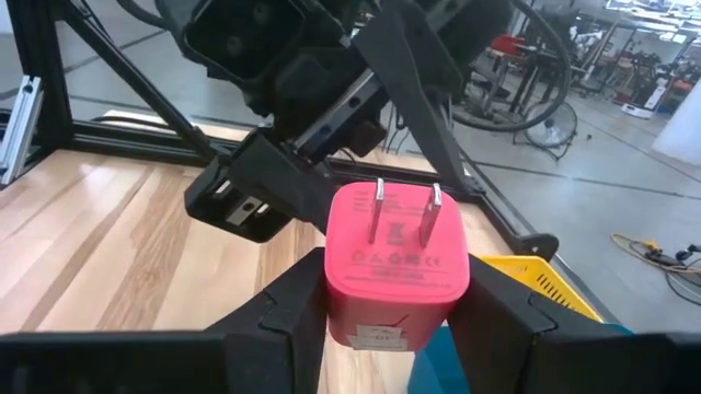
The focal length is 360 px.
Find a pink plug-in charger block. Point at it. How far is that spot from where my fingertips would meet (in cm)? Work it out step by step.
Where the fingertips would meet: pixel (386, 261), depth ≈ 10.9 cm
Pink plug-in charger block: pixel (397, 261), depth ≈ 8.5 cm
Forward = object depth - fingertip depth = 8.5 - 10.9 = -2.4 cm
Right of the fingertips ≈ 0.0 cm
Down from the fingertips ≈ -0.4 cm
Distance = sqrt(forward^2 + right^2 + down^2) = sqrt((-2.4)^2 + 0.0^2 + (-0.4)^2) = 2.4 cm
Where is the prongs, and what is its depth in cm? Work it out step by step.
Pixel: (427, 220)
Opposite edges: (420, 242), (439, 187)
Size in the image = sqrt((439 - 420)^2 + (242 - 187)^2) = 58 px
Actual size ≈ 1.4 cm
Distance from the camera = focal length * actual size / size in the image = 360 * 1.4 / 58 = 8.7 cm
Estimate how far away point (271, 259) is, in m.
0.446
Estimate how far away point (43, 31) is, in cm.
45.9
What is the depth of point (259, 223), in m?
0.211
